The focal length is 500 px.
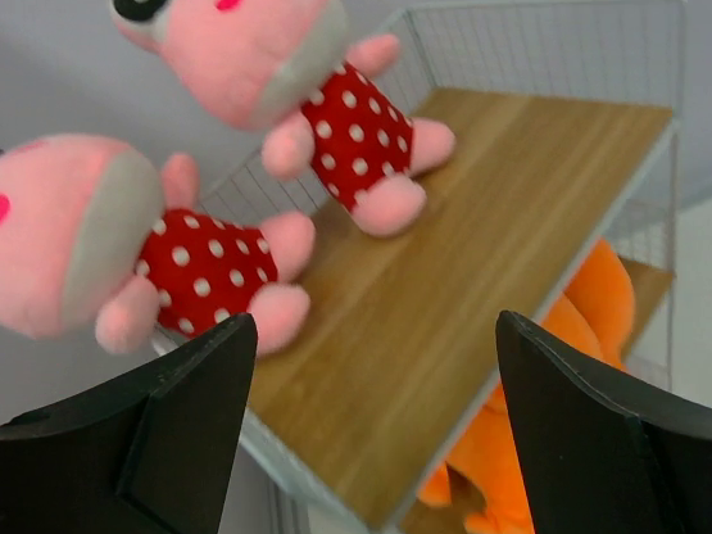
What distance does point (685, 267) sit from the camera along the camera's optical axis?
0.666 meters

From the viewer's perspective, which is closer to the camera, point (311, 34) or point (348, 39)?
point (311, 34)

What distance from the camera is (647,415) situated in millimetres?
71

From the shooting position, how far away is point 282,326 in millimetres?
276

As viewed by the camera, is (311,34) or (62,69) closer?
(311,34)

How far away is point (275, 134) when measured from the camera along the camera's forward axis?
11.23 inches

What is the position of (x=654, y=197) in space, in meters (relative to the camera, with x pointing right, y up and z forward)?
(0.233, 0.054, 0.380)

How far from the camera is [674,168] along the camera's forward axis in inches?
12.98

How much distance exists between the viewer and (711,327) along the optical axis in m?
0.603

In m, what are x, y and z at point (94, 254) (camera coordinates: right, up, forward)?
(-0.120, 0.006, 0.232)

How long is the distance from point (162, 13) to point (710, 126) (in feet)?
2.332

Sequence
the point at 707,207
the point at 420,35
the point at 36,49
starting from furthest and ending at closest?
the point at 707,207
the point at 36,49
the point at 420,35

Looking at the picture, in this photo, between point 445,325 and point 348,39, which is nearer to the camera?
point 445,325

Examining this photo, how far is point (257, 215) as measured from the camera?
1.165 feet

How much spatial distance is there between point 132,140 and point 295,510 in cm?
52.6

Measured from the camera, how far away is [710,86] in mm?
617

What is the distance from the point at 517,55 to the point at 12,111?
45.7cm

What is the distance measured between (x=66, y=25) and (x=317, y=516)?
62.7 centimetres

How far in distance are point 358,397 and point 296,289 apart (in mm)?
71

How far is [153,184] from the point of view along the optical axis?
10.34 inches

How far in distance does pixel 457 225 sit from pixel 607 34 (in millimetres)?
146

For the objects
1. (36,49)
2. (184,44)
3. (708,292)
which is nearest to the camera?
(184,44)

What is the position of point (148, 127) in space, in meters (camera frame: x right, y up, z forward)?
(-0.212, 0.142, 0.514)
